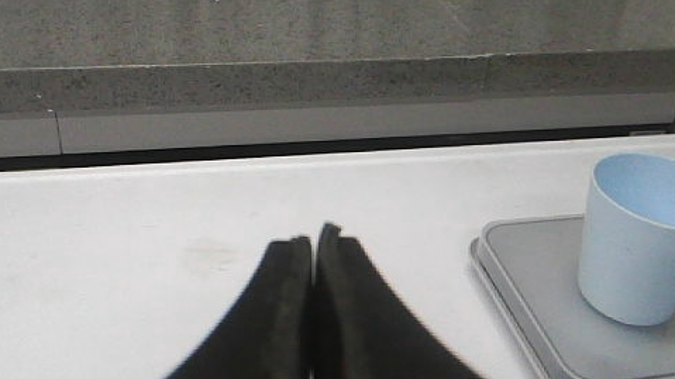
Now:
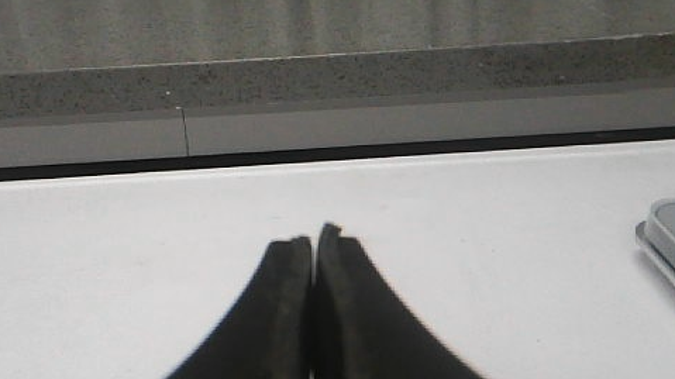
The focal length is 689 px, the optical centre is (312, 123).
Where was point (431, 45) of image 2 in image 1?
[304, 57]
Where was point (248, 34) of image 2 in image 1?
[125, 31]
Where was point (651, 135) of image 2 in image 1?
[497, 138]
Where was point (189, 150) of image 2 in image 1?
[60, 147]
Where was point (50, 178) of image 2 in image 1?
out of view
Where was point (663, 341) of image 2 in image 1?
[480, 354]
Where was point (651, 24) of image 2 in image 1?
[502, 42]
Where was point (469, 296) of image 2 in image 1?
hidden
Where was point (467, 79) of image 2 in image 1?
[336, 89]
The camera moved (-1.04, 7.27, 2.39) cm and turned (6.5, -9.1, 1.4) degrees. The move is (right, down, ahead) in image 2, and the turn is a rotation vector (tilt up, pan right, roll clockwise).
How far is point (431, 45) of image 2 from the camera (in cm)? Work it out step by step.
In image 1: (304, 57)
Lens distortion: small
Corrected for the turn = (304, 57) rotated by (-6.5, 9.1, -1.4) degrees = (413, 134)
Parallax in y = 134 - 45 = 89 px
Pixels from centre = 134 - 123 = 11 px
Depth = (focal length × move down - pixels from centre × move ahead) / parallax = (689 × 7.27 - 11 × 2.39) / 89 = (5009.03 - 26.29) / 89 = 4982.74 / 89 = 56.0 cm
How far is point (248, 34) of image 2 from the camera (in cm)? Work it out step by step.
In image 1: (125, 31)
Lens distortion: small
Corrected for the turn = (125, 31) rotated by (-6.5, 9.1, -1.4) degrees = (239, 114)
Parallax in y = 114 - 34 = 80 px
Pixels from centre = 114 - 123 = -9 px
Depth = (focal length × move down - pixels from centre × move ahead) / parallax = (689 × 7.27 - (-9) × 2.39) / 80 = (5009.03 - (-21.51)) / 80 = 5030.54 / 80 = 62.9 cm
